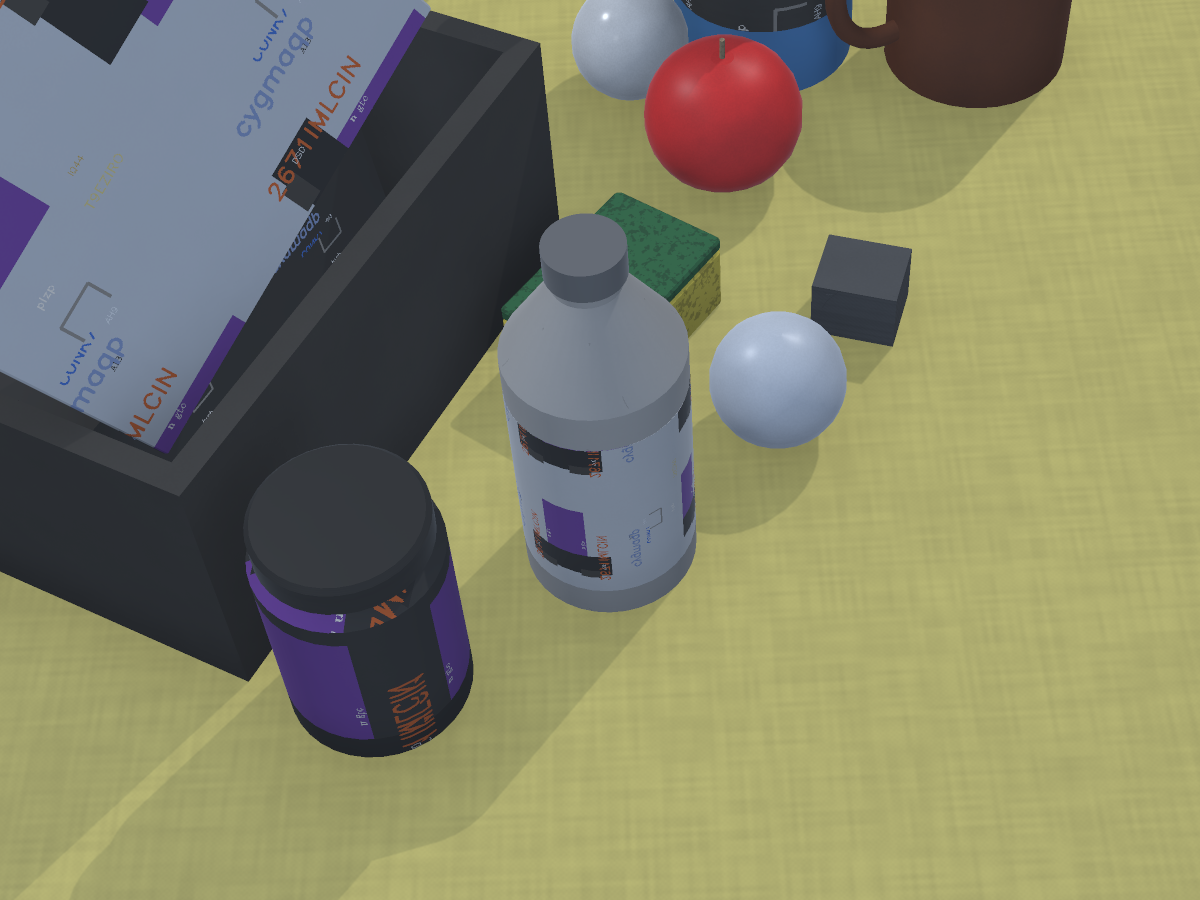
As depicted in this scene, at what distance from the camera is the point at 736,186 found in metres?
0.902

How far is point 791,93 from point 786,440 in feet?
0.592

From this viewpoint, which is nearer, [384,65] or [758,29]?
[384,65]

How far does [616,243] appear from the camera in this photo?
671 millimetres

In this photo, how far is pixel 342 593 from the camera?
0.664 meters

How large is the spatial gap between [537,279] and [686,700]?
0.199m

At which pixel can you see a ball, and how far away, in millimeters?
(778, 379), 788 millimeters

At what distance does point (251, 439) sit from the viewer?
2.336ft

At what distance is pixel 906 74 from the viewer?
0.961m

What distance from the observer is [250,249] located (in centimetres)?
71.8

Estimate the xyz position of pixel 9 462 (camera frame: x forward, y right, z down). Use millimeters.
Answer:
(728, -218, 5)

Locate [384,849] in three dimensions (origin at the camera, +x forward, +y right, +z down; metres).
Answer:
(0.725, -0.079, 0.146)

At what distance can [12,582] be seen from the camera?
2.661ft

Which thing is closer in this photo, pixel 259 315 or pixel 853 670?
pixel 853 670

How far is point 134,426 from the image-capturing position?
712mm

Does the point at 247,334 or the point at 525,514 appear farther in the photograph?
the point at 247,334

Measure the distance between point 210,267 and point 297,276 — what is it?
0.134 metres

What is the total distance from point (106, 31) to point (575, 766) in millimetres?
312
